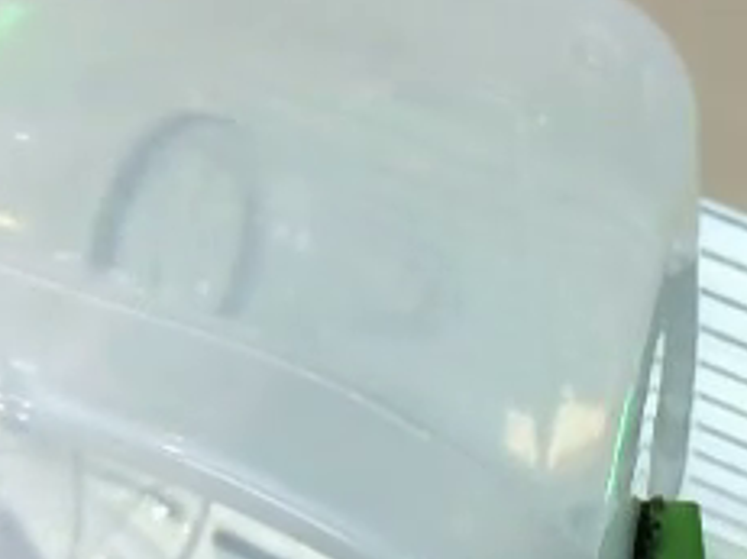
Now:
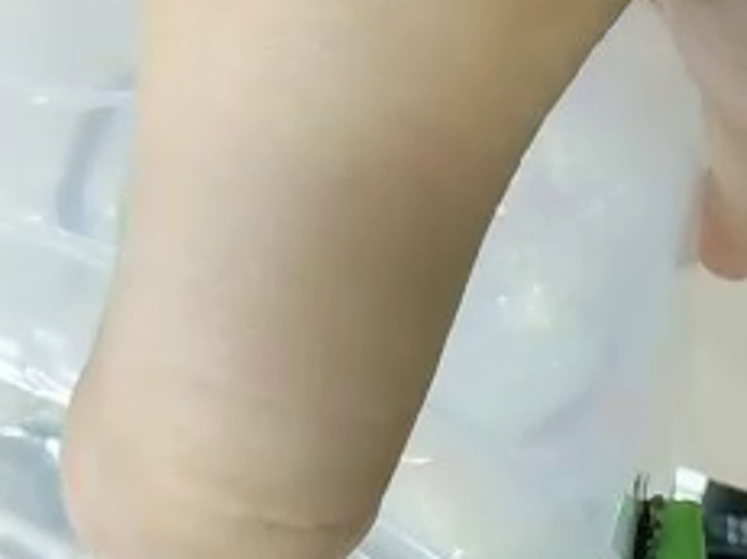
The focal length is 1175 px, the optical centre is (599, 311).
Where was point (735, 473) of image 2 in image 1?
out of view
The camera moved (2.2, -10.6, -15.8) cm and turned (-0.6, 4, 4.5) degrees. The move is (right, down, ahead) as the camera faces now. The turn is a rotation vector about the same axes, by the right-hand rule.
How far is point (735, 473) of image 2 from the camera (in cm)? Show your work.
Match in image 1: out of view, so can't triangulate
Depth ≈ 55.4 cm
